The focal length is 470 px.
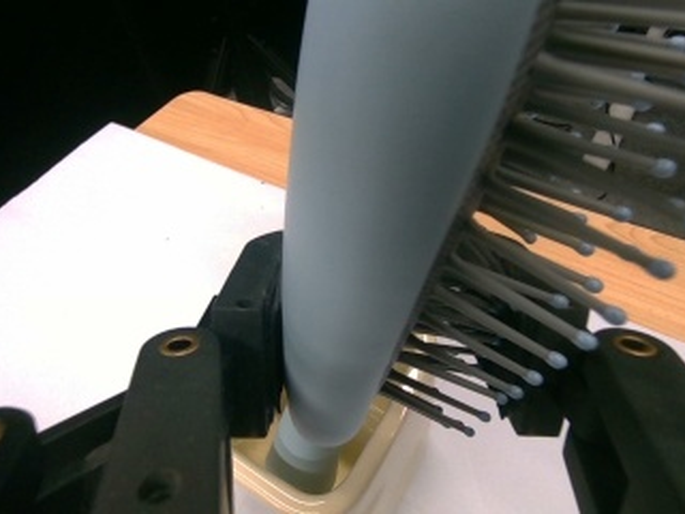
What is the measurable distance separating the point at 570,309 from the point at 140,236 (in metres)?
0.347

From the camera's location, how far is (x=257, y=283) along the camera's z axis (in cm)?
8.4

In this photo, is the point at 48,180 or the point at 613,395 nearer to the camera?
the point at 613,395

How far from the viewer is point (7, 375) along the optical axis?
0.977ft

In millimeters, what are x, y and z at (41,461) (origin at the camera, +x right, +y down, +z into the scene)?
(-39, 27, 60)

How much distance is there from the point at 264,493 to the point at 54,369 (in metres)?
0.236

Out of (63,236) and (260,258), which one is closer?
(260,258)

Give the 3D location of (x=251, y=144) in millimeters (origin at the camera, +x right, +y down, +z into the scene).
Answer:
(-88, -108, 448)

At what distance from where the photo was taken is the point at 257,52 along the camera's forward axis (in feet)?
4.564

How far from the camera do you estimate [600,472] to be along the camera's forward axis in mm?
66

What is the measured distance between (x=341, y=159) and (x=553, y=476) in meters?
0.236

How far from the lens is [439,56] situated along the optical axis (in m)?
0.044

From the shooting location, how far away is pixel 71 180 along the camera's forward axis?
16.24 inches

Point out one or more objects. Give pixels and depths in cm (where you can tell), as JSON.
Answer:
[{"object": "cup", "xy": [360, 482], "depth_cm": 12.7}, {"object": "bristles", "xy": [574, 215]}, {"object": "brush", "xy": [371, 215], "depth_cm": 5.6}]

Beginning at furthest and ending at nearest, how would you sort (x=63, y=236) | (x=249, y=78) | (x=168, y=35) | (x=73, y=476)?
(x=249, y=78), (x=168, y=35), (x=63, y=236), (x=73, y=476)

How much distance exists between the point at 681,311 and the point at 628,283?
3.4 centimetres

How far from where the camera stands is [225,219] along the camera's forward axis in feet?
1.189

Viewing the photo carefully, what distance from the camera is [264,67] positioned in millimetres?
1428
